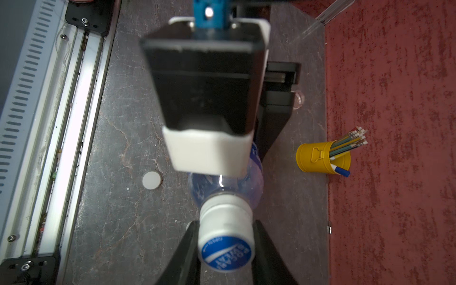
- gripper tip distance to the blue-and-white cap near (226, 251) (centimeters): 2.2
